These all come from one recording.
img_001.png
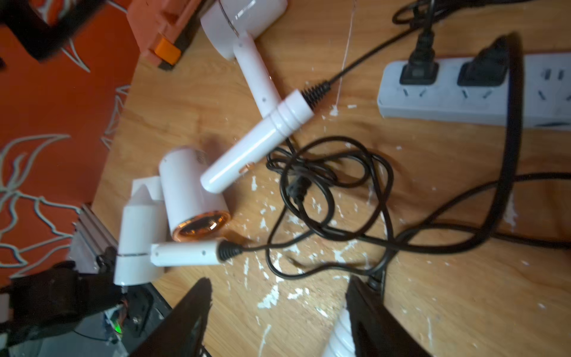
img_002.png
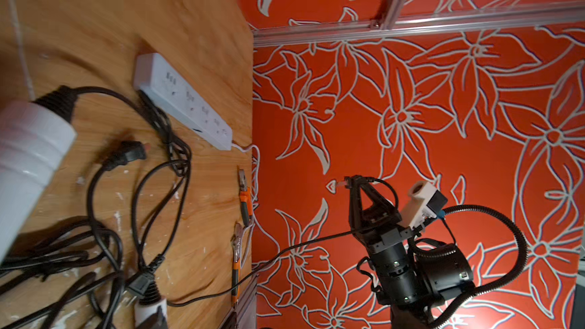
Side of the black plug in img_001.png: right.
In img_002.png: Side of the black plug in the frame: left.
